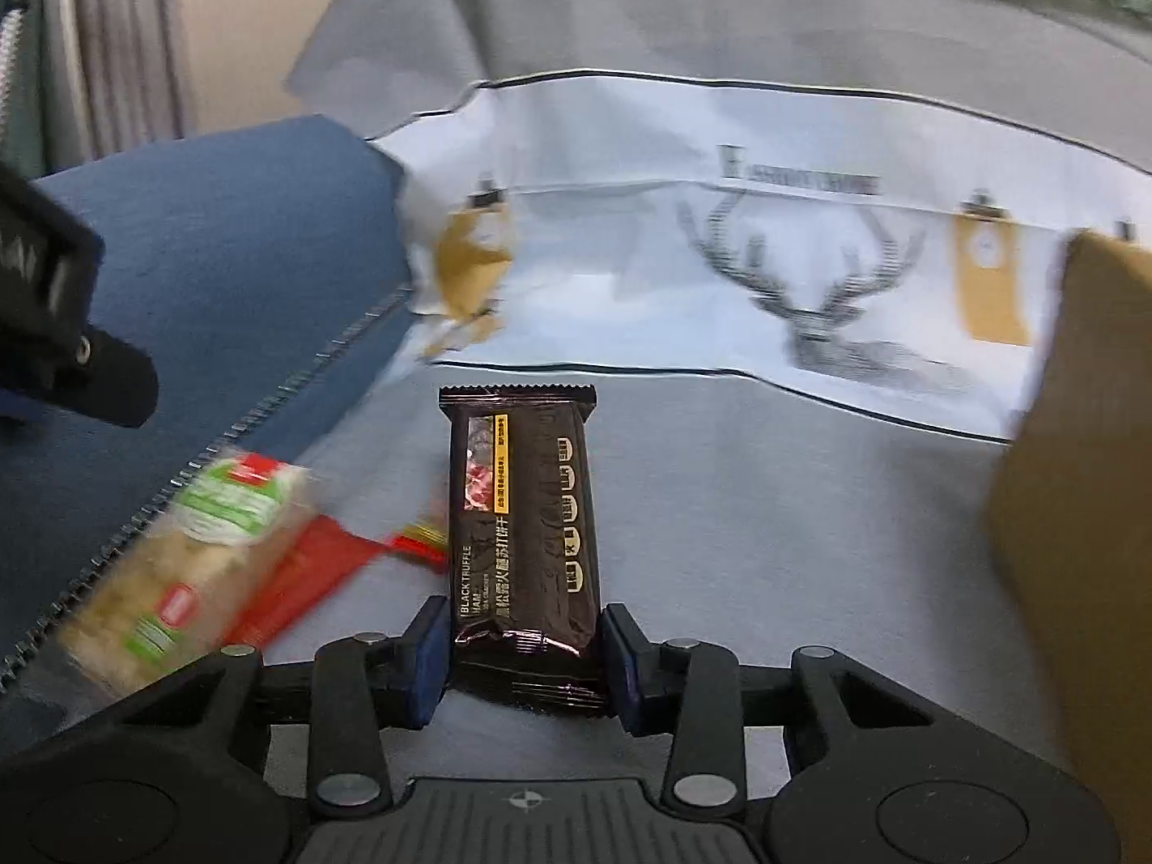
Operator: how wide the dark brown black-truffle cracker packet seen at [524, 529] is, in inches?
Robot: Approximately 1.4 in.
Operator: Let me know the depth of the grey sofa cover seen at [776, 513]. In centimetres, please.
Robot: Approximately 22.0 cm.
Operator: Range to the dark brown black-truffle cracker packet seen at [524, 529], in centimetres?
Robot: Approximately 14.4 cm.
